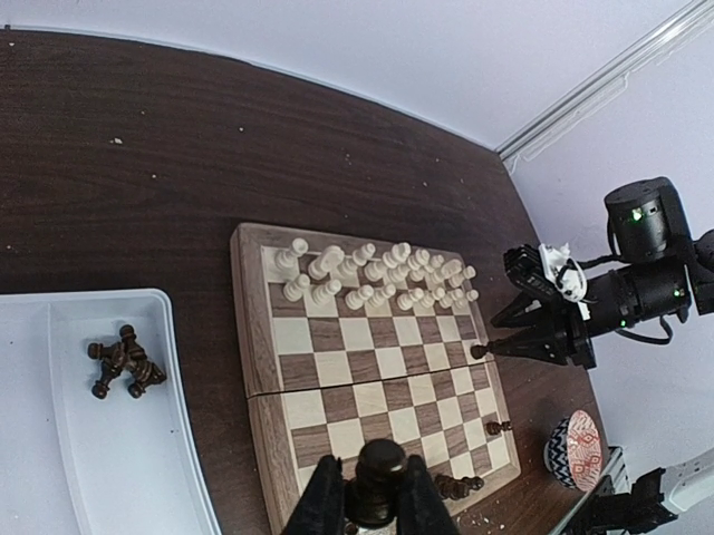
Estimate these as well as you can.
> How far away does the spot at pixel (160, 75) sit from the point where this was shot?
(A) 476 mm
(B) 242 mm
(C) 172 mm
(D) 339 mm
D
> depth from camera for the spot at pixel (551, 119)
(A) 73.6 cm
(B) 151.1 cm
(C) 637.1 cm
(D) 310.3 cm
A
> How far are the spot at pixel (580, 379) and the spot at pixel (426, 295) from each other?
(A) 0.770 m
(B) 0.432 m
B
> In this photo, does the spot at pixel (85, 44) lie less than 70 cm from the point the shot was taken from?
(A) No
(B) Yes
B
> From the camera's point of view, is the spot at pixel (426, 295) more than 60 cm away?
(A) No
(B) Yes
A
